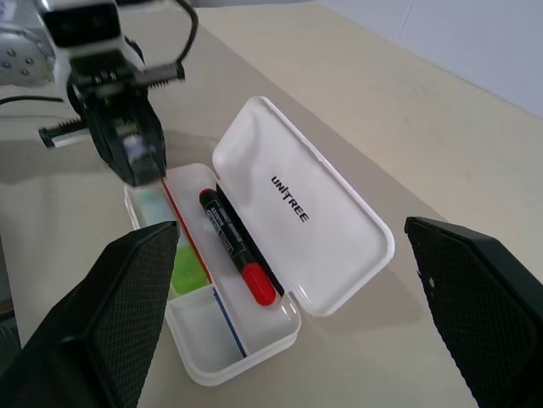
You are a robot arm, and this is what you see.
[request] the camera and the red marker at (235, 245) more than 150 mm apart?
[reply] Yes
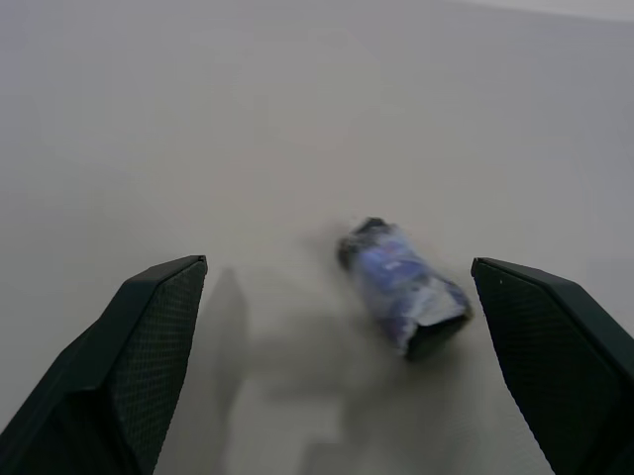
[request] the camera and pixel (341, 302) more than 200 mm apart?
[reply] No
